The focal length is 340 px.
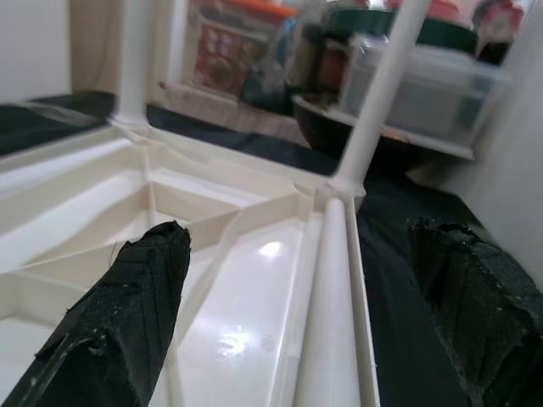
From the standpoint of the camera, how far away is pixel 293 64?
0.97 metres

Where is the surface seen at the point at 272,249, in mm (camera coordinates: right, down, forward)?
(-1, 48, 324)

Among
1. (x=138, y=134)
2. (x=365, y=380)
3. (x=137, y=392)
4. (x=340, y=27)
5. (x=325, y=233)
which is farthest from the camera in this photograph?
(x=340, y=27)

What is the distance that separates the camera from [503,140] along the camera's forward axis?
560mm

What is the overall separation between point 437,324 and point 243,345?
6.06 inches

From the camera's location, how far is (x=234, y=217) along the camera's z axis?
32.5 centimetres

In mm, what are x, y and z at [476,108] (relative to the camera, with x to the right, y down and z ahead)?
(336, -150, 571)

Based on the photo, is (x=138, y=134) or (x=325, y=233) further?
(x=138, y=134)

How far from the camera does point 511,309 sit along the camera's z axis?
0.06 metres

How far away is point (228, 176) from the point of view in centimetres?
43.7

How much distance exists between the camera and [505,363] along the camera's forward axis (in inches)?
2.47

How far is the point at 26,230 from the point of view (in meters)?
0.27

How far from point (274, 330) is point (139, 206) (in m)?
0.17

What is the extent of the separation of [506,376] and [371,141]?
1.246 feet

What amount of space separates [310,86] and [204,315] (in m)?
0.89

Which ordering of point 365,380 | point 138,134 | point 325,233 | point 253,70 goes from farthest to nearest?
1. point 253,70
2. point 138,134
3. point 325,233
4. point 365,380

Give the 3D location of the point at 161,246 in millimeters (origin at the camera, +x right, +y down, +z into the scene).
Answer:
(-28, 12, 85)

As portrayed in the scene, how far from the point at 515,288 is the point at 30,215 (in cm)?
33.4

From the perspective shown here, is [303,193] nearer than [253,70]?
Yes

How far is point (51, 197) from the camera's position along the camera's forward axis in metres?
0.32

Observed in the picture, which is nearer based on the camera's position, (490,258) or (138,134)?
(490,258)

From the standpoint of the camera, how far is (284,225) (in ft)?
1.21

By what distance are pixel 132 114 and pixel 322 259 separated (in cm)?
34.6
